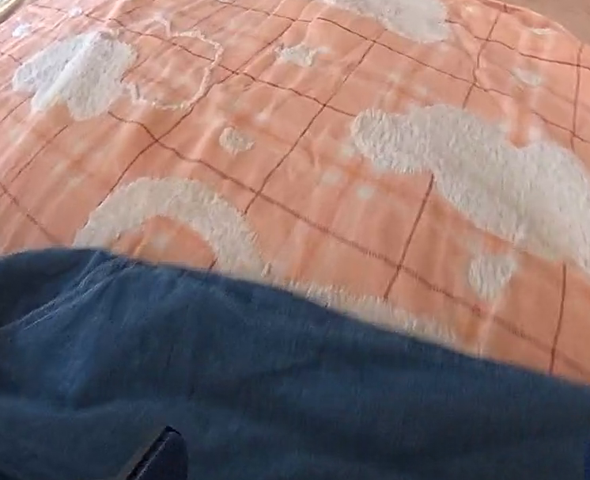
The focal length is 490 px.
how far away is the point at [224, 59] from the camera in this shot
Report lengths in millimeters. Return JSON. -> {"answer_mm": 319}
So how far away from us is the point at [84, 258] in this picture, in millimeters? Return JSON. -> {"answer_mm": 191}
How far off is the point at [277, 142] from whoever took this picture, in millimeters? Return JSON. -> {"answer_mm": 259}
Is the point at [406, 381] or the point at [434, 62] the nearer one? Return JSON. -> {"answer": "point at [406, 381]"}
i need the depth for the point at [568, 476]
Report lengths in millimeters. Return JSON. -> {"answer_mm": 131}
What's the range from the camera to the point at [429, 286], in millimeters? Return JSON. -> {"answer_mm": 197}
